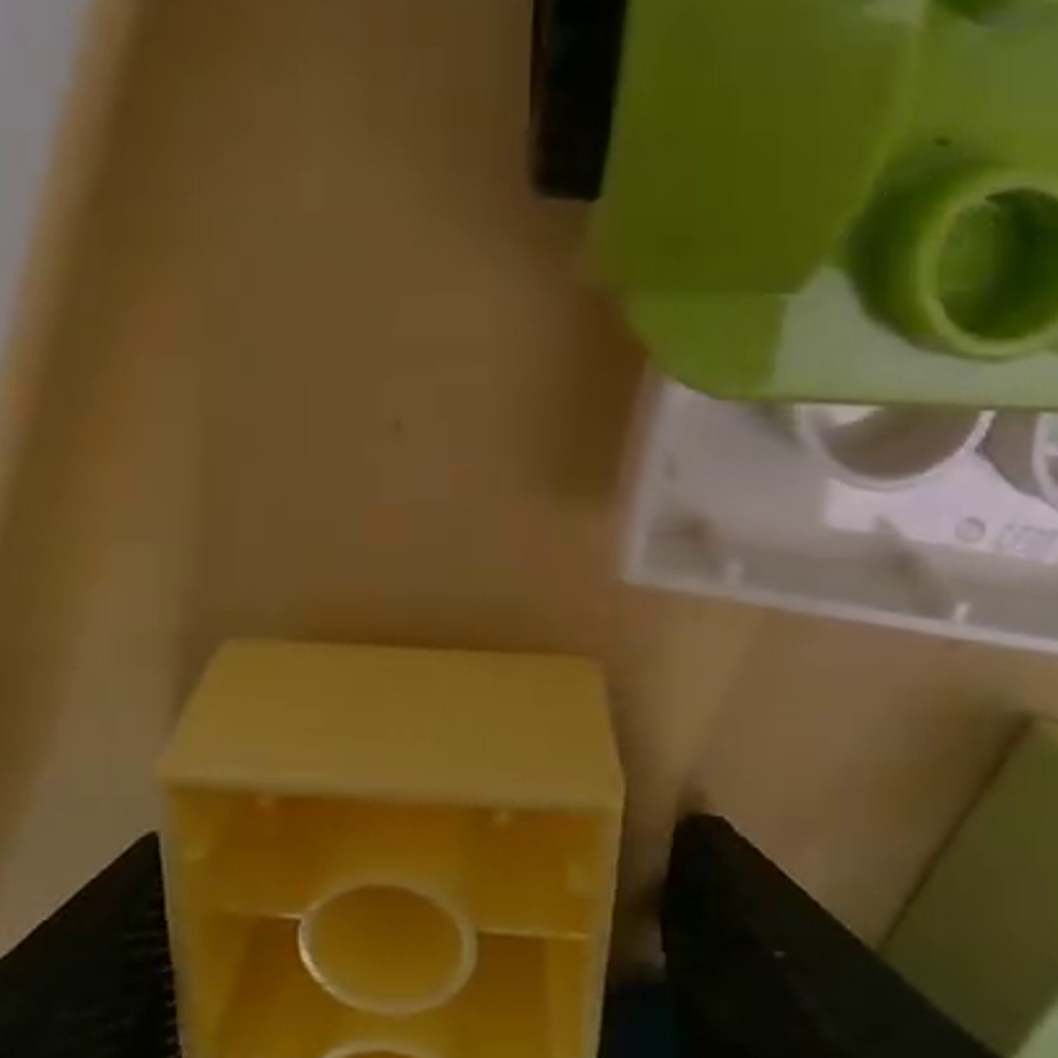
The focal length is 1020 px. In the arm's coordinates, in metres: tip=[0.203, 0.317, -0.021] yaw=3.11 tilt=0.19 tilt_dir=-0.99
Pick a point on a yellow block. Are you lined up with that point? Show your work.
Yellow block: at (386, 856)
Going straight down, the gripper lands at: (433, 882)
Offset right in the image ~ -0.001 m
Offset up in the image ~ 0.015 m
Image right, in the arm's axes = (cos(yaw), sin(yaw)) = (cos(3.11), sin(3.11)) = (-1.000, 0.032)
Image up, in the arm's axes = (-sin(yaw), cos(yaw)) = (-0.032, -1.000)
Move = offset right * image right + offset up * image up = -0.001 * (-1.000, 0.032) + 0.015 * (-0.032, -1.000) = (0.001, -0.015) m
New position = tip + move = (0.203, 0.317) + (0.001, -0.015) = (0.204, 0.302) m
Length of the move = sqrt(0.001**2 + (-0.015)**2) = 0.015 m
Lined up (within 0.02 m)? 0.015 < 0.02, so yes
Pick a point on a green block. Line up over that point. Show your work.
Green block: at (825, 113)
Going straight down, the gripper lands at: (433, 882)
Offset right in the image ~ 0.023 m
Offset up in the image ~ 0.065 m
Image right, in the arm's axes = (cos(yaw), sin(yaw)) = (cos(3.11), sin(3.11)) = (-1.000, 0.032)
Image up, in the arm's axes = (-sin(yaw), cos(yaw)) = (-0.032, -1.000)
Move = offset right * image right + offset up * image up = 0.023 * (-1.000, 0.032) + 0.065 * (-0.032, -1.000) = (-0.025, -0.064) m
New position = tip + move = (0.203, 0.317) + (-0.025, -0.064) = (0.178, 0.253) m
Length of the move = sqrt((-0.025)**2 + (-0.064)**2) = 0.069 m
Already lined up (within 0.02 m)? 0.069 >= 0.02, so no
